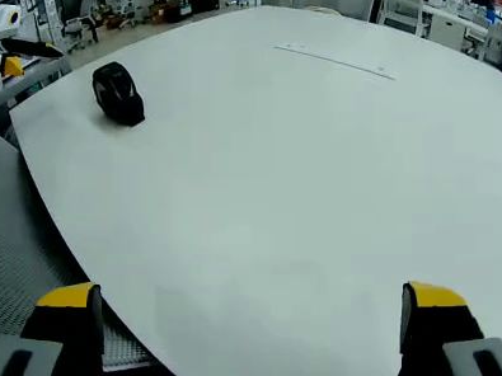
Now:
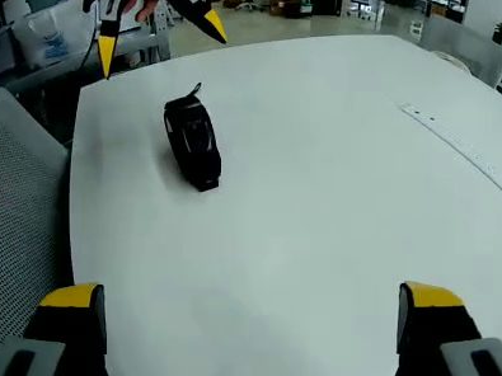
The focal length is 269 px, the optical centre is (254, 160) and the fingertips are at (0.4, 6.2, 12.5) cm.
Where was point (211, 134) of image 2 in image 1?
[132, 83]
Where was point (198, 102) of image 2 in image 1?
[118, 63]
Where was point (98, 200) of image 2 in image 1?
[56, 163]
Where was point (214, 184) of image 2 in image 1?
[141, 118]
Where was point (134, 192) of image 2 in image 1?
[81, 146]
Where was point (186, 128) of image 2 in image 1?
[113, 80]
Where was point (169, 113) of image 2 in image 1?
[97, 78]
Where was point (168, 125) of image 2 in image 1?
[98, 86]
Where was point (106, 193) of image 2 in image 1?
[59, 155]
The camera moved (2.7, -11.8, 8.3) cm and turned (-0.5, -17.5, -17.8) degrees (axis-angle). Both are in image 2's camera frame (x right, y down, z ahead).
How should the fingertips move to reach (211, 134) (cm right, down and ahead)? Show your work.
In image 1: (132, 83)
Lens distortion: too large to triangulate
Depth ~ 29.5 cm
Right of the camera = (x - centre x) * depth / focal length = (211 - 254) * 29.5 / 269 = -4.7 cm
Down from the camera = (y - centre y) * depth / focal length = (134 - 160) * 29.5 / 269 = -2.9 cm
From the fingertips = (right, down, depth) - fingertips = (-4.7, -2.9, 29.5) - (0.4, 6.2, 12.5) = (-5.1, -9.1, 17.0) cm
Between the fingers? no
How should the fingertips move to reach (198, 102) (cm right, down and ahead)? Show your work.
In image 1: (118, 63)
Lens distortion: too large to triangulate
Depth ~ 29.1 cm
Right of the camera ~ -6.2 cm
Down from the camera ~ -6.6 cm
From the fingertips = (right, down, depth) - fingertips = (-6.2, -6.6, 29.1) - (0.4, 6.2, 12.5) = (-6.6, -12.8, 16.6) cm
Between the fingers? no
